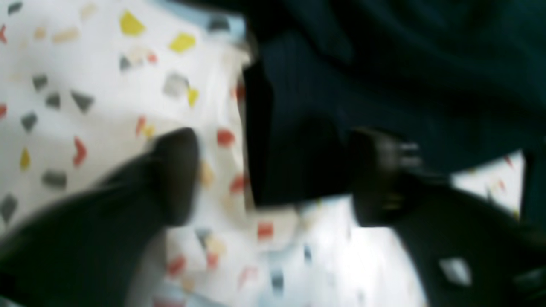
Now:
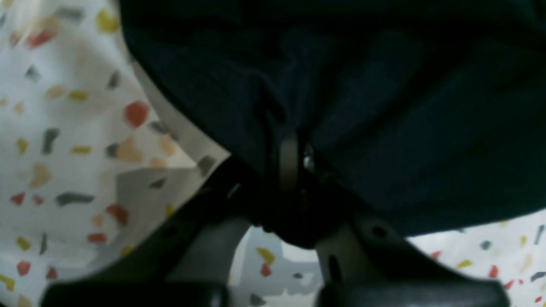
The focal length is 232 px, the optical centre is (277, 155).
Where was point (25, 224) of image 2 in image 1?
out of view
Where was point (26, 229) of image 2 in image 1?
out of view
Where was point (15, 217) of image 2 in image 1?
out of view
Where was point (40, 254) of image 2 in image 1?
out of view
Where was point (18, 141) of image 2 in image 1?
out of view
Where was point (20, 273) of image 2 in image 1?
out of view
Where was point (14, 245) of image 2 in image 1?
out of view
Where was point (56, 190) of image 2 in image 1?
out of view
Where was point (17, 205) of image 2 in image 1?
out of view
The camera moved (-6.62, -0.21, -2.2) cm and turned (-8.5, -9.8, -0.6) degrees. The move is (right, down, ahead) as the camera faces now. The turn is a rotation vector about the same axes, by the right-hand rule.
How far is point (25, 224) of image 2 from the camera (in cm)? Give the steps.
Same point in image 1: out of view, so can't triangulate
Depth by eye ~ 12.9 cm
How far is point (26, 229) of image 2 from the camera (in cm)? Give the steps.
Same point in image 1: out of view, so can't triangulate
Depth by eye ~ 12.9 cm
